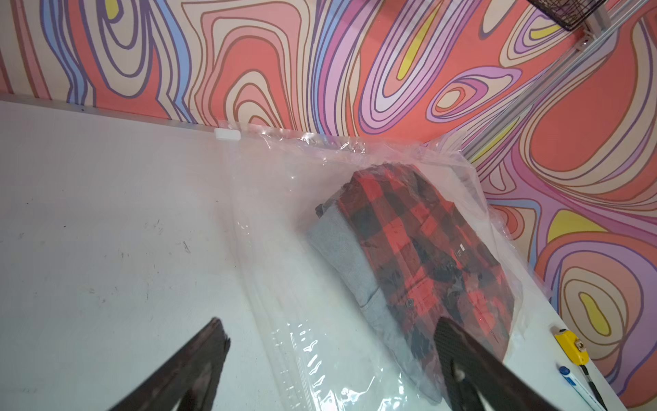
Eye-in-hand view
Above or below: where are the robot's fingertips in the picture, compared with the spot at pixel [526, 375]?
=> above
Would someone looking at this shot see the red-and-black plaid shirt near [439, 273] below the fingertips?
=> no
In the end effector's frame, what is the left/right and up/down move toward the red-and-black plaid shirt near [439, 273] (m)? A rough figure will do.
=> 0.17 to the right / 0.16 down
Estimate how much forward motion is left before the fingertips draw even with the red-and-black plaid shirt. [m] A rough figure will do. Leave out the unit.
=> 0.20
